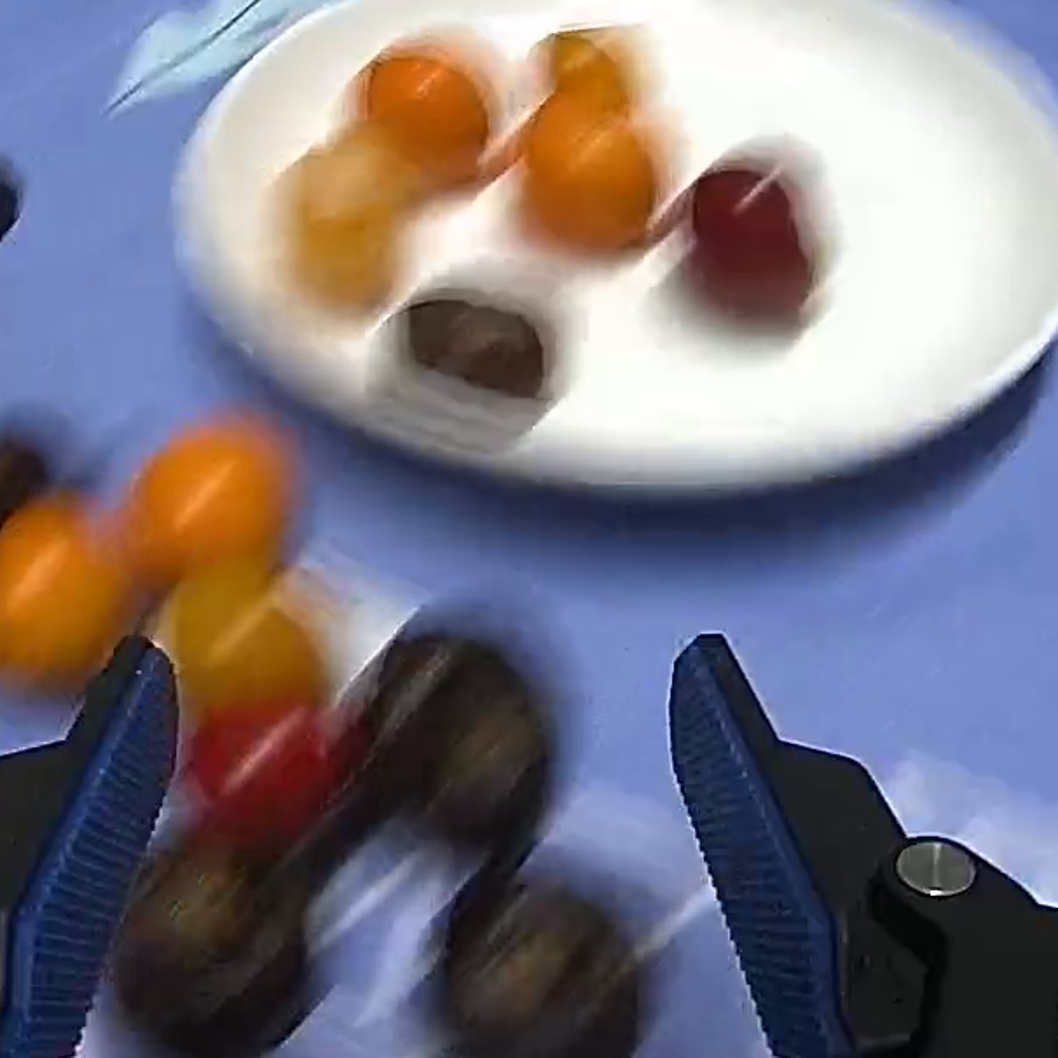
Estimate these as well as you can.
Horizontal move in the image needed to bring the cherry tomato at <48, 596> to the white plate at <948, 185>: right.
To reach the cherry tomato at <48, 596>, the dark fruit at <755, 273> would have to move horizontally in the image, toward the left.
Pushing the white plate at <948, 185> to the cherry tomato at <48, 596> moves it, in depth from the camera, closer
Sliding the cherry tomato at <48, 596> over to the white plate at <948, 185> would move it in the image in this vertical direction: up.
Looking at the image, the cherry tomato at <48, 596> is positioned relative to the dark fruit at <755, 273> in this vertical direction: down.
